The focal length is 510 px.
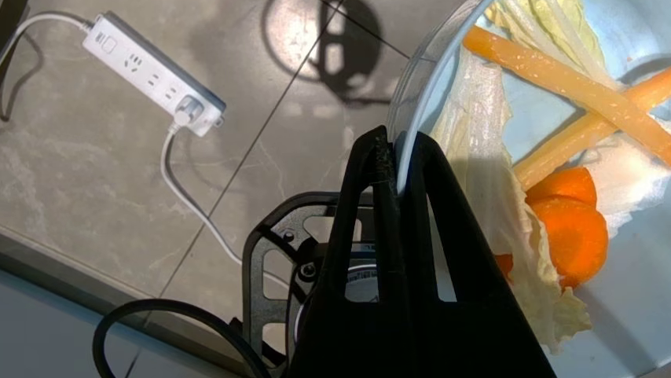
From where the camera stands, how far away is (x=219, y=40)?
2.447 ft

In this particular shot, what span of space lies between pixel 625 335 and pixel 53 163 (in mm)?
877

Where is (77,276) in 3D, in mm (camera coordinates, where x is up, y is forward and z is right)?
(-155, 932, -459)

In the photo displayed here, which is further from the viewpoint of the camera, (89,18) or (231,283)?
(231,283)

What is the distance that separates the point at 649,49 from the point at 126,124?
78.4cm

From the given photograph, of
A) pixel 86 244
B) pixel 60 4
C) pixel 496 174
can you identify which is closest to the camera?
pixel 496 174

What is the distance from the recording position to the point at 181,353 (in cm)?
97.9

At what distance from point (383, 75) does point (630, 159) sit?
0.641 metres

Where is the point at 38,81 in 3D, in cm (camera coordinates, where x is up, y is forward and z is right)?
(16.2, 77.3, -44.4)

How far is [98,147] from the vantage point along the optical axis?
82.0 centimetres

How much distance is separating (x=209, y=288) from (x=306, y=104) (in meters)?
0.392

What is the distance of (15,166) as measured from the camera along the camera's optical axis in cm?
83.6

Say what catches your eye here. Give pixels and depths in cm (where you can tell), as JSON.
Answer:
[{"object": "white power strip", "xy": [152, 73], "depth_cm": 73.7}, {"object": "scraps", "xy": [573, 116]}]

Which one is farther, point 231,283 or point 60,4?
point 231,283

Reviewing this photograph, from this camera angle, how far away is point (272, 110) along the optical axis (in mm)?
791

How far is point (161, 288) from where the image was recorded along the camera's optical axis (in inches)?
37.14

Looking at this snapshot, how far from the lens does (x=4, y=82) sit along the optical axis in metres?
0.775

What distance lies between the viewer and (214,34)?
74.1 centimetres
